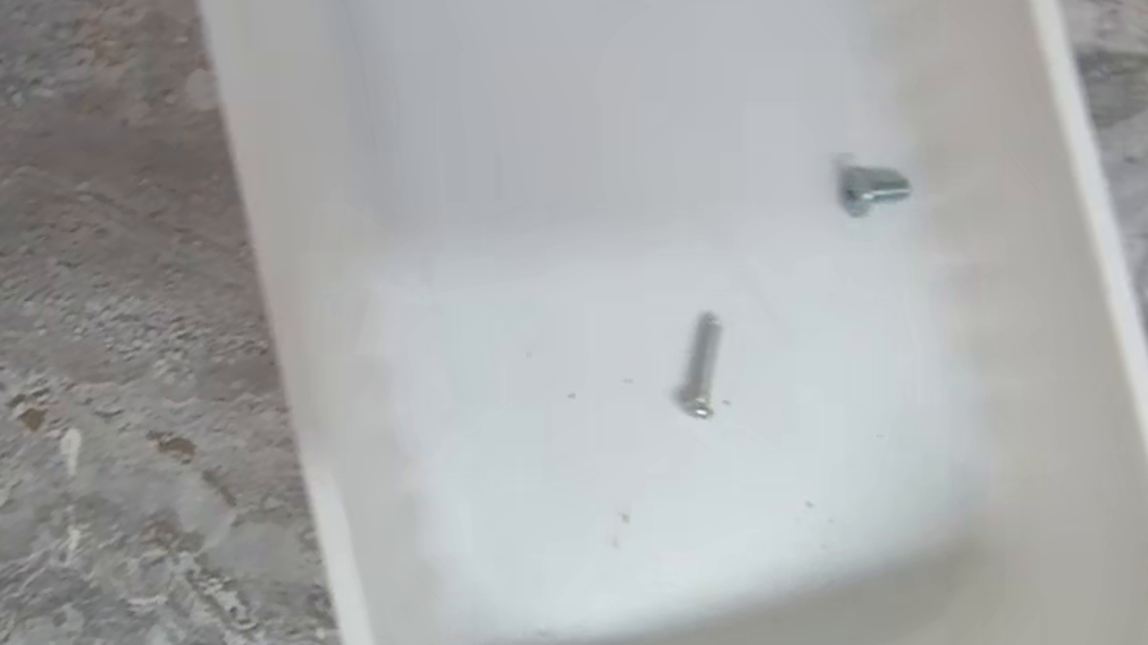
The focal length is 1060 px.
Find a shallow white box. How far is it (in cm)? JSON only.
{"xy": [756, 636], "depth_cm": 25.5}
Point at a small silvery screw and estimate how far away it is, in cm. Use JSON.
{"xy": [859, 184], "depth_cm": 25.8}
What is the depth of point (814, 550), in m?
0.257
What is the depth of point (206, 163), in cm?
25.5
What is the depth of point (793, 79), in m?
0.264
